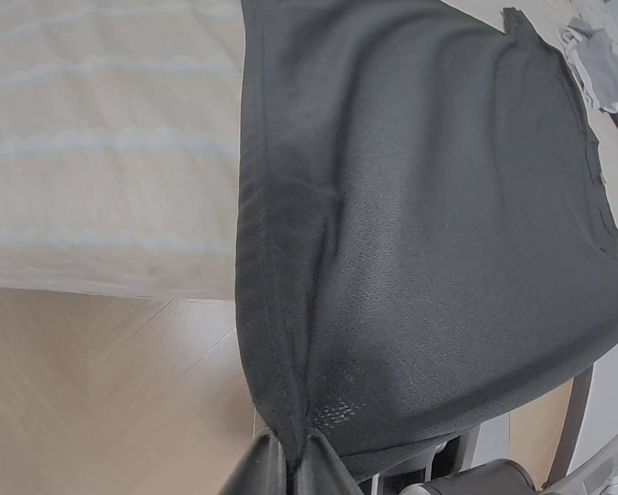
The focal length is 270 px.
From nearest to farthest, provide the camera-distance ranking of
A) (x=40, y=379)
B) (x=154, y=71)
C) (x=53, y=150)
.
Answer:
(x=53, y=150) → (x=154, y=71) → (x=40, y=379)

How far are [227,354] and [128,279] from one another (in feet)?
1.240

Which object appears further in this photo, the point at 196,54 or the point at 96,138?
the point at 196,54

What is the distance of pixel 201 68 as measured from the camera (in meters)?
0.194

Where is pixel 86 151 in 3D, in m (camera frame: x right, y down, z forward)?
(-0.157, -0.076, 0.159)

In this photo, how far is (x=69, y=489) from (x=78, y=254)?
2.526 ft

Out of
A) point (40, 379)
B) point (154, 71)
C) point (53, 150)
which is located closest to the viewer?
point (53, 150)

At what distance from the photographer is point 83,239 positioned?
0.166 metres

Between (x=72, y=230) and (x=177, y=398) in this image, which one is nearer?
(x=72, y=230)

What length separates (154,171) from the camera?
17.1 centimetres

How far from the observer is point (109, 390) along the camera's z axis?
1.540ft

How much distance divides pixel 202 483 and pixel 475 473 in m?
0.593

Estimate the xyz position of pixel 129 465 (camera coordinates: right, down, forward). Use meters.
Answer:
(-0.426, 0.505, 0.437)

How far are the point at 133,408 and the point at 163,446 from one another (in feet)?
0.383

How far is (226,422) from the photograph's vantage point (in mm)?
524

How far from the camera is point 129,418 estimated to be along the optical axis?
46.8cm

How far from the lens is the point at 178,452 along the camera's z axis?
47.8 cm

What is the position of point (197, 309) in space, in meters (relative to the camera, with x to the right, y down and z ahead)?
(-0.244, 0.132, 0.558)

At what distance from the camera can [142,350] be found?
0.510 metres

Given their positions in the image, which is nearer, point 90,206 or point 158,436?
point 90,206

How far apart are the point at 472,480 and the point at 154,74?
0.560 metres

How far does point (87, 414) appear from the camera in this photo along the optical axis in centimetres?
44.1

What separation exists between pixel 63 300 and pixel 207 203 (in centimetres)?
59.8
